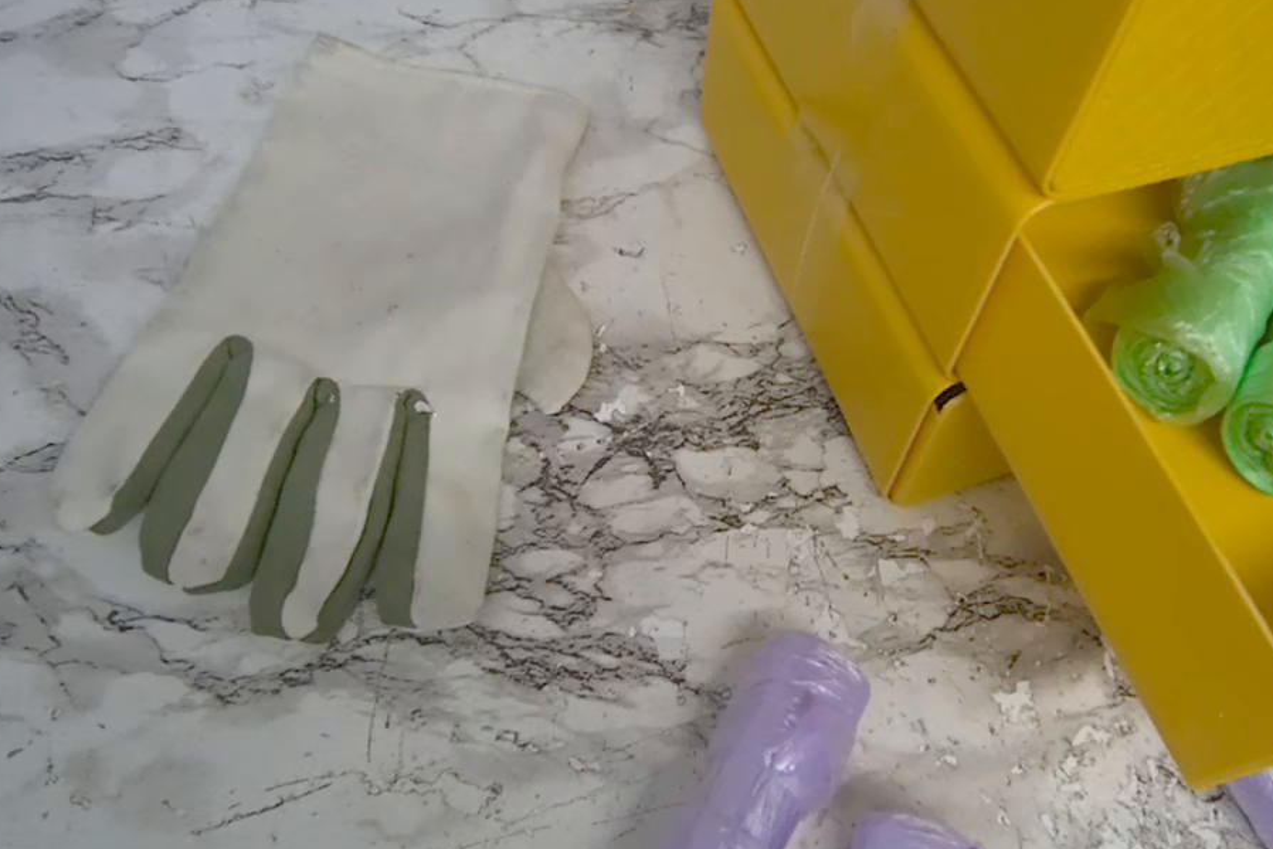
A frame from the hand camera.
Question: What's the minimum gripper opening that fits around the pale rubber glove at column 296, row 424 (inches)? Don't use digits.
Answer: Five inches.

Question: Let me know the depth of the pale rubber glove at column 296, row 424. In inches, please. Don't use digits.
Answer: Thirteen inches.

